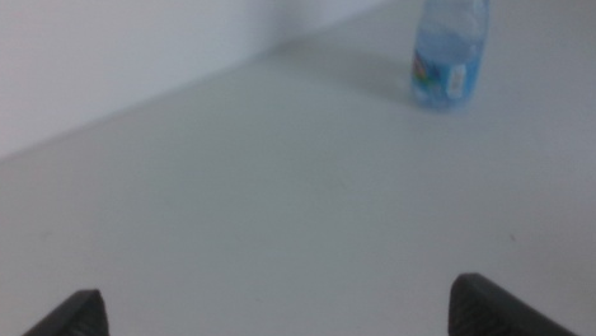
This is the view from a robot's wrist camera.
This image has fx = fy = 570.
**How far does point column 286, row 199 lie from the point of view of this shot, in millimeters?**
527 mm.

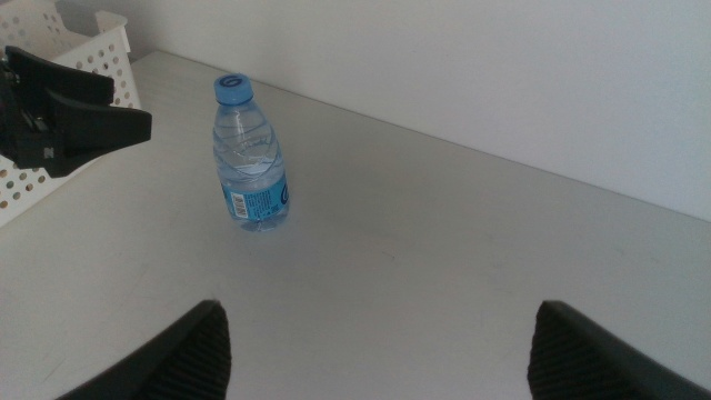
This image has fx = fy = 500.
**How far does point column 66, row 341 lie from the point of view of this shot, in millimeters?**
441 mm.

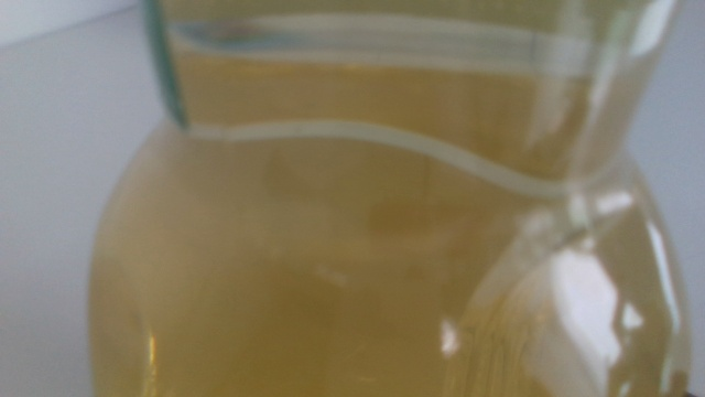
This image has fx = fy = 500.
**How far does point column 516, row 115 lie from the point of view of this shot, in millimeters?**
309 mm.

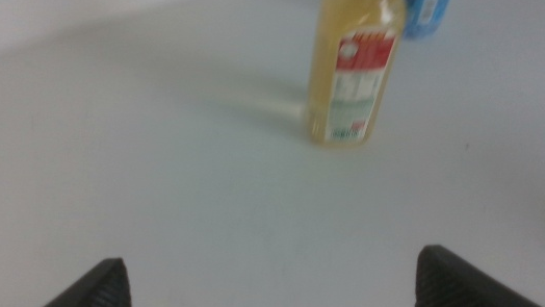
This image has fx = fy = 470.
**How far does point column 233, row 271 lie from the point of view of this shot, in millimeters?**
354 mm.

